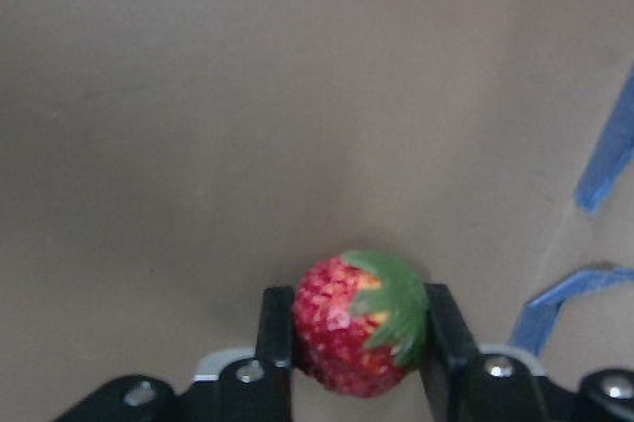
Q1. narrower than 5.8 centimeters, the red strawberry at pixel <359, 309>?
A1. yes

Q2. What's the camera's distance to the red strawberry at pixel <359, 309>? Reply in plain English.
A2. That's 12.5 centimeters.

